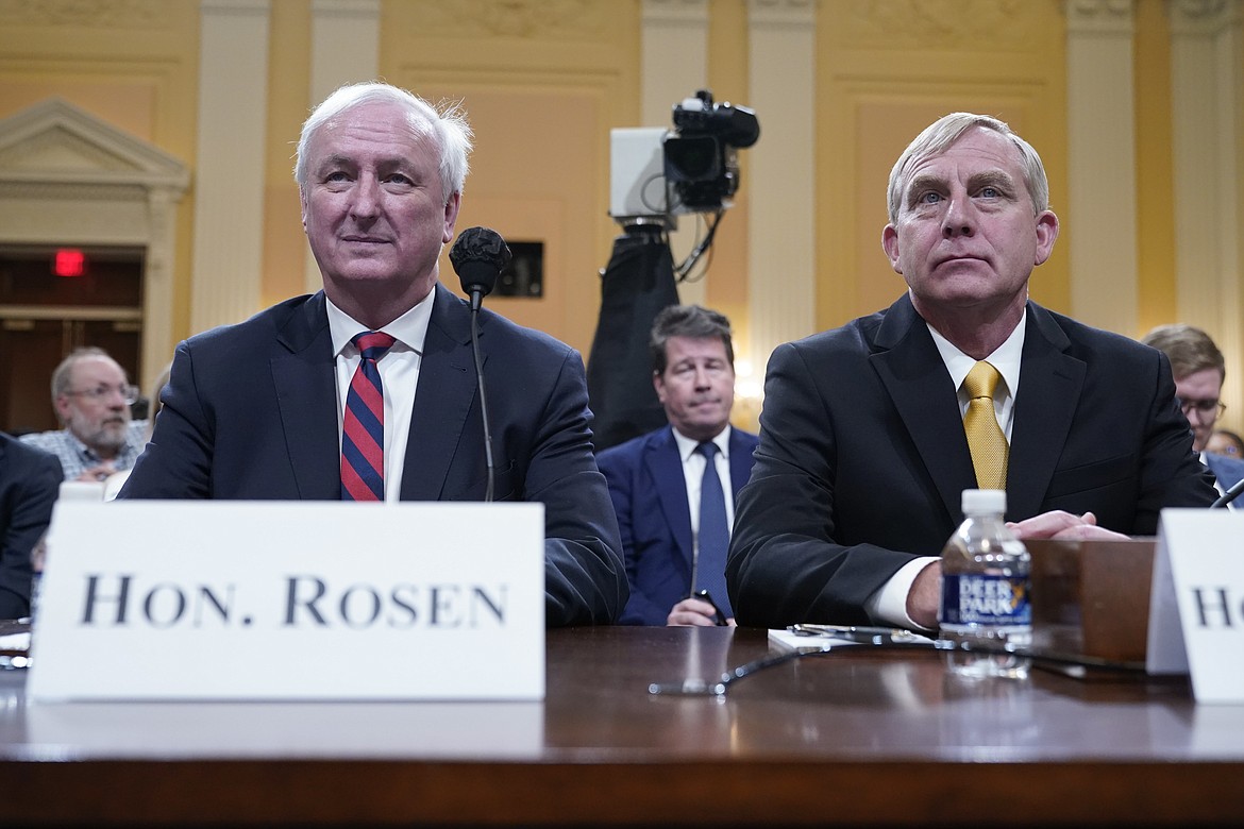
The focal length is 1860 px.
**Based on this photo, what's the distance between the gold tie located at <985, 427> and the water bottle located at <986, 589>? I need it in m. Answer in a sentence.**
Between the gold tie located at <985, 427> and the water bottle located at <986, 589>, the distance is 0.68 meters.

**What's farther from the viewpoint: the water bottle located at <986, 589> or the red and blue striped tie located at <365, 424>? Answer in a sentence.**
Comparing how far the water bottle located at <986, 589> and the red and blue striped tie located at <365, 424> are from the camera, the farther is the red and blue striped tie.

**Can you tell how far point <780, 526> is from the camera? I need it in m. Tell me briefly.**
Measured from the camera, point <780, 526> is 2.42 meters away.

